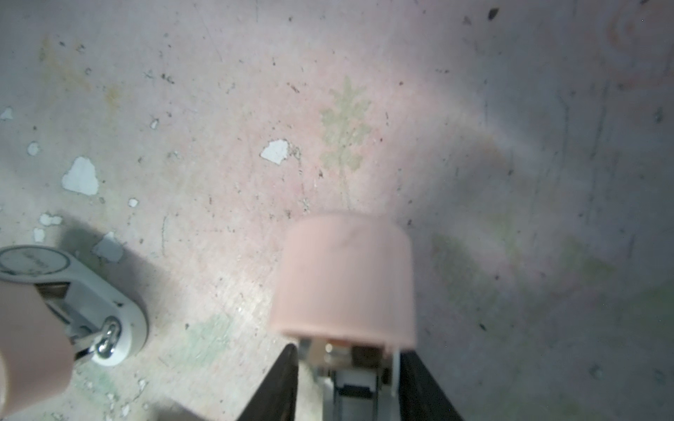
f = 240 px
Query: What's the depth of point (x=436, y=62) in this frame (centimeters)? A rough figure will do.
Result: ~9 cm
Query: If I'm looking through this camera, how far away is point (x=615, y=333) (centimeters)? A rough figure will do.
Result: ~9 cm
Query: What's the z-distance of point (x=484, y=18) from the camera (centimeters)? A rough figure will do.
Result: ~9 cm
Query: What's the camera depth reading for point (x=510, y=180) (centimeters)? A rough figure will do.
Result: ~9 cm
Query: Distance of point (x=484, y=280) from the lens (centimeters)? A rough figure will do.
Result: ~9 cm
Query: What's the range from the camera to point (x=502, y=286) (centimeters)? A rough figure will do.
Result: ~9 cm
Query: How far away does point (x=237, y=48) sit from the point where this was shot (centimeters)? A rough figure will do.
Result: ~10 cm
